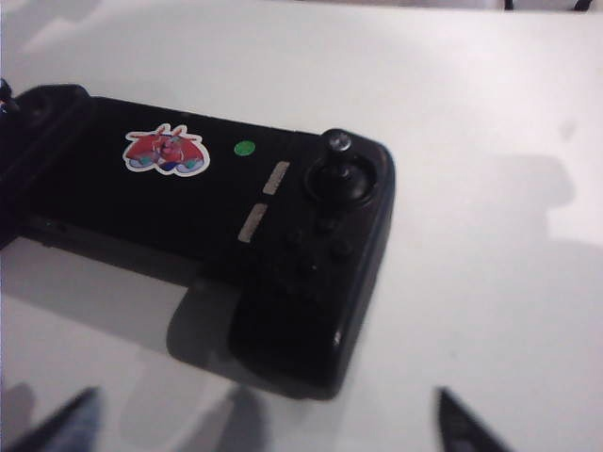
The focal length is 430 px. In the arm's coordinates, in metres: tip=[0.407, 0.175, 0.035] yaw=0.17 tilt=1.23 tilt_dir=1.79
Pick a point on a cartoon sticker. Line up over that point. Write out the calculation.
Cartoon sticker: at (164, 150)
Going straight down, the gripper lands: below the image
Error right in the image ≈ -0.067 m
Error up in the image ≈ 0.123 m
Image right, in the arm's axes = (cos(yaw), sin(yaw)) = (cos(0.17), sin(0.17)) = (0.986, 0.169)
Image up, in the arm's axes = (-sin(yaw), cos(yaw)) = (-0.169, 0.986)
Move = error right × image right + error up × image up = -0.067 × (0.986, 0.169) + 0.123 × (-0.169, 0.986) = (-0.087, 0.110) m
Target = tip + move = (0.407, 0.175) + (-0.087, 0.110) = (0.320, 0.285) m
Distance to move = √((-0.087)² + 0.110²) = 0.140 m
Already lined up (within 0.02 m)? 0.140 ≥ 0.02, so no
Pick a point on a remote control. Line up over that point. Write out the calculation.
Remote control: at (171, 195)
Going straight down, the gripper lands: below the image
Error right in the image ≈ -0.058 m
Error up in the image ≈ 0.095 m
Image right, in the arm's axes = (cos(yaw), sin(yaw)) = (cos(0.17), sin(0.17)) = (0.986, 0.169)
Image up, in the arm's axes = (-sin(yaw), cos(yaw)) = (-0.169, 0.986)
Move = error right × image right + error up × image up = -0.058 × (0.986, 0.169) + 0.095 × (-0.169, 0.986) = (-0.073, 0.084) m
Target = tip + move = (0.407, 0.175) + (-0.073, 0.084) = (0.334, 0.259) m
Distance to move = √((-0.073)² + 0.084²) = 0.111 m
Already lined up (within 0.02 m)? 0.111 ≥ 0.02, so no
